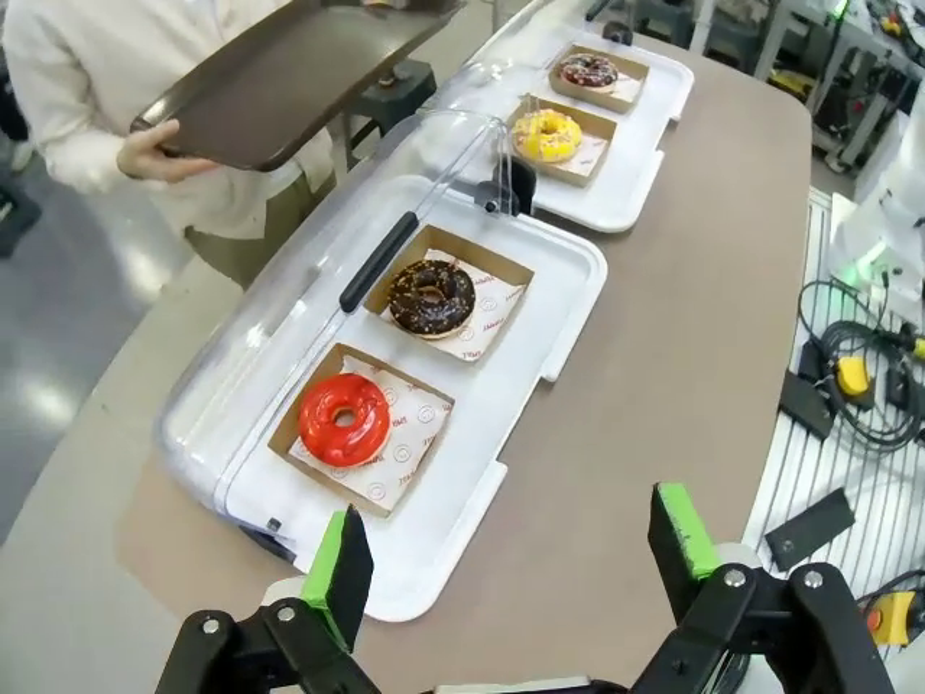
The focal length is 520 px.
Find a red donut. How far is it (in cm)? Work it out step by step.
Pixel: (341, 447)
Opposite edges: (344, 373), (344, 467)
Apparent span = 467 - 373 = 94 px
Actual span ~ 9.3 cm
Depth = focal length * actual span / apparent span = 520 * 9.3 / 94 = 51.4 cm
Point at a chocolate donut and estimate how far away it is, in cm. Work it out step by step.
Pixel: (431, 295)
Opposite edges: (389, 299), (474, 299)
Apparent span = 474 - 389 = 85 px
Actual span ~ 9.0 cm
Depth = focal length * actual span / apparent span = 520 * 9.0 / 85 = 55.1 cm
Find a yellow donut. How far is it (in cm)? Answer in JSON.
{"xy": [547, 136], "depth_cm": 65.8}
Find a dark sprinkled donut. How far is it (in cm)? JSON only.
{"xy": [583, 68], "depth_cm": 72.8}
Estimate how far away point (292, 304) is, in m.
0.376
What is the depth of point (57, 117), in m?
0.505
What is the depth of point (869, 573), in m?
0.538
